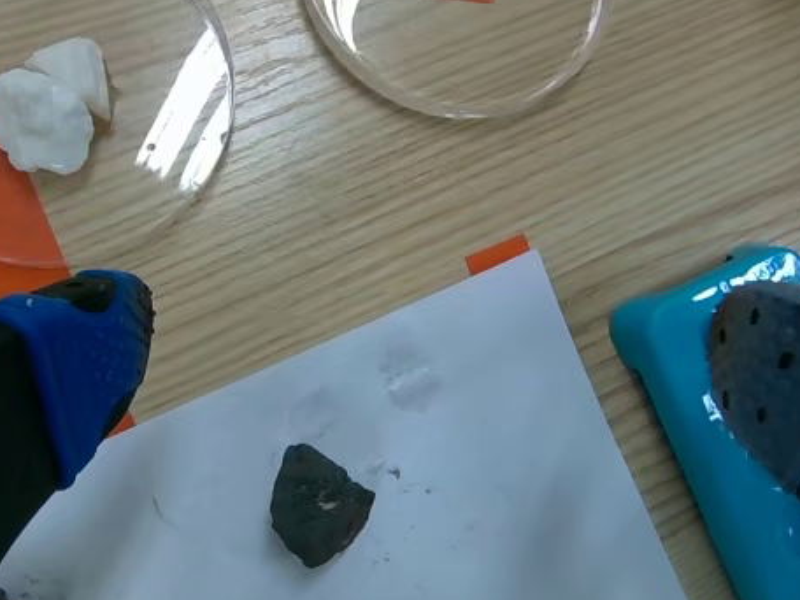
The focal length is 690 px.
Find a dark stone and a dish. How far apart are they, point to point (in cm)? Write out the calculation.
Dark stone: at (321, 504), depth ≈ 16.3 cm
Dish: at (164, 127), depth ≈ 18.2 cm
Offset across the image ≈ 10.3 cm
Depth offset = 18.2 - 16.3 = 1.9 cm
Distance = √(offset across the image² + depth offset²) = √(10.3² + 1.9²) = 10.5 cm
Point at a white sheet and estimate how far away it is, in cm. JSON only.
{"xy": [523, 567], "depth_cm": 18.4}
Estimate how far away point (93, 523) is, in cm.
16.7
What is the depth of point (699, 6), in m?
0.22
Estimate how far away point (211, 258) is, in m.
0.18
